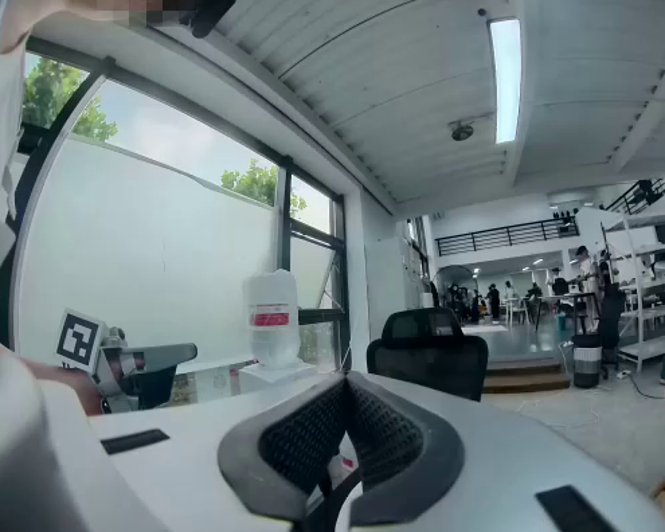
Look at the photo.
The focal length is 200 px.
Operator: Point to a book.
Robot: This image doesn't seem to have a book in it.
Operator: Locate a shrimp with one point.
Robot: I don't see a shrimp.
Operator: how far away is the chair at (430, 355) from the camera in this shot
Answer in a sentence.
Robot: The camera sees the chair at (430, 355) at a depth of 0.75 metres.
